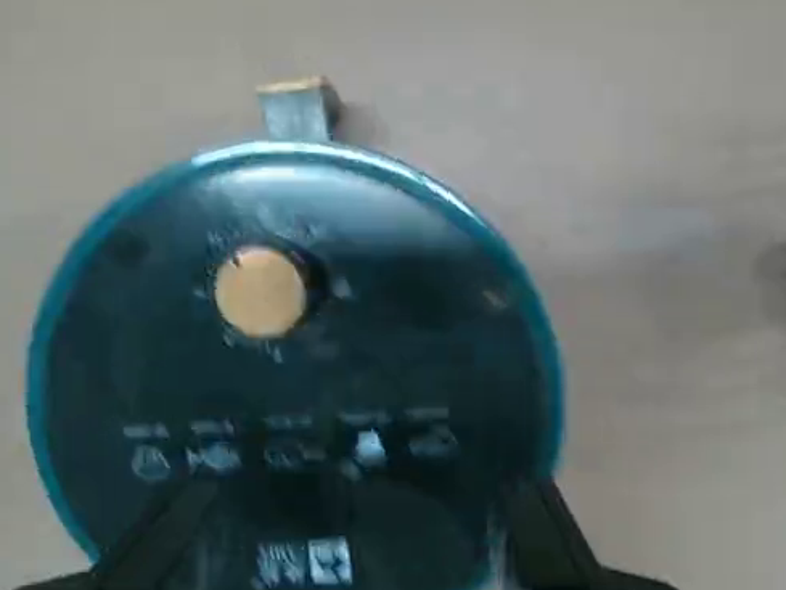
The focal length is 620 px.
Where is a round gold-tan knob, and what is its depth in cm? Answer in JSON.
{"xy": [259, 285], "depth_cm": 21.1}
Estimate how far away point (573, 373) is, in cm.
50.2
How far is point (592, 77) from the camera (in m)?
0.466
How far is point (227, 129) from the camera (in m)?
0.478
